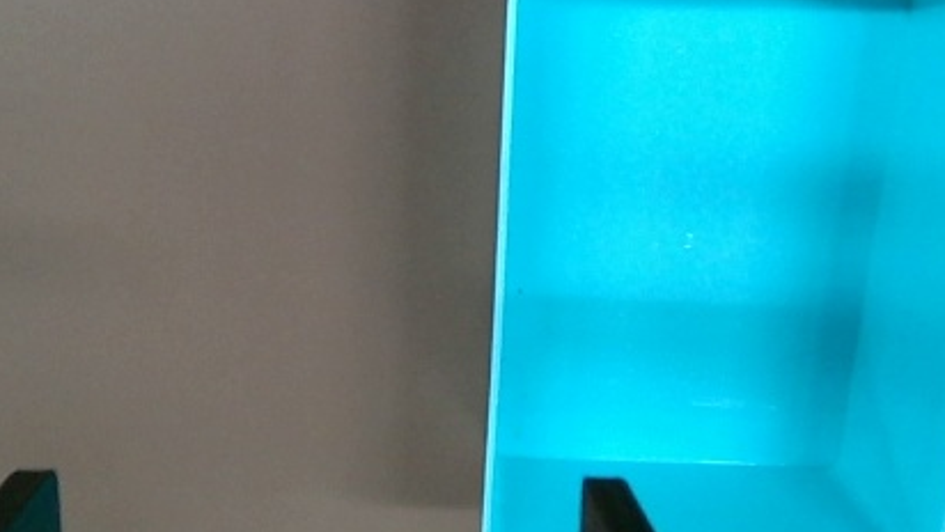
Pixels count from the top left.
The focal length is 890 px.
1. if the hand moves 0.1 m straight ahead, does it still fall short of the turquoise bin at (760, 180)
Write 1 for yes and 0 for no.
1
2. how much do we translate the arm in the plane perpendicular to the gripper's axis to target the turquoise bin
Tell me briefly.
0.229 m right and 0.016 m up.
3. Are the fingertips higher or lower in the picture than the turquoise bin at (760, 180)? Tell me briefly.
In the picture, the fingertips appear lower than the turquoise bin at (760, 180).
